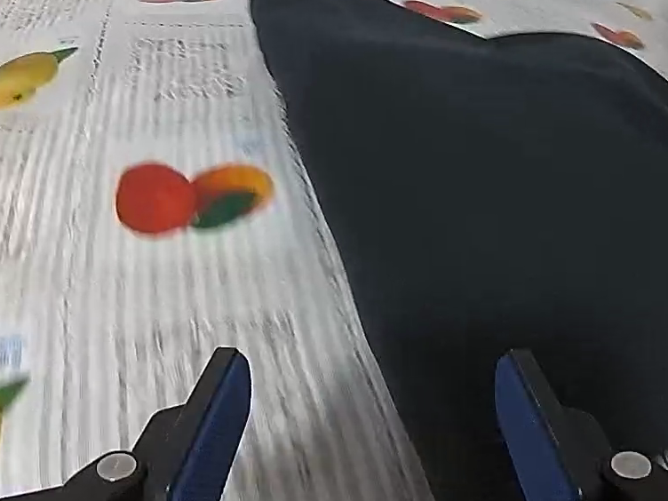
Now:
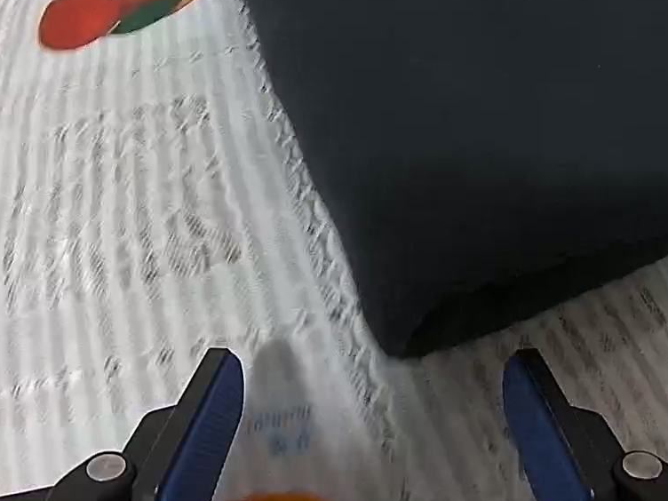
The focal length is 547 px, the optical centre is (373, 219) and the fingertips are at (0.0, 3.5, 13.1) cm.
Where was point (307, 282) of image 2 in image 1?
[389, 498]
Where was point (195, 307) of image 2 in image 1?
out of view
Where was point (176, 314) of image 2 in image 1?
out of view
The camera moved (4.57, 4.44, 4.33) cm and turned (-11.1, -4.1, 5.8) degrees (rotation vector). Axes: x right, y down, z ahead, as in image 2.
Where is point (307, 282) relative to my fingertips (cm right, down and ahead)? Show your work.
Same point in image 1: (389, 498)
Lens distortion: large, but it mostly cancels out here
Corrected for the turn = (389, 498) rotated by (11.1, 4.1, -5.8) degrees = (447, 372)
Disparity in x = 447 - 307 = 140 px
Pixels from centre = 447 - 373 = 74 px
Depth = (focal length × move right - pixels from centre × move ahead) / disparity = (547 × 4.57 - 74 × 4.33) / 140 = (2499.79 - 320.42) / 140 = 2179.37 / 140 = 15.6 cm
Right of the camera = (x - centre x) × depth / focal length = (307 - 373) × 15.6 / 547 = -1.9 cm
Down from the camera = (y - centre y) × depth / focal length = (282 - 219) × 15.6 / 547 = 1.8 cm
From the fingertips = (right, down, depth) - fingertips = (-1.9, 1.8, 15.6) - (0.0, 3.5, 13.1) = (-1.9, -1.7, 2.5) cm
Between the fingers? no
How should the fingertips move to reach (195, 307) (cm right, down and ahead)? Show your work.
Same point in image 1: out of view, so can't triangulate
Depth ≈ 14.5 cm
Right of the camera ≈ -4.9 cm
Down from the camera ≈ 2.5 cm
From the fingertips = (right, down, depth) - fingertips = (-4.9, 2.5, 14.5) - (0.0, 3.5, 13.1) = (-4.9, -1.0, 1.4) cm
Between the fingers? no
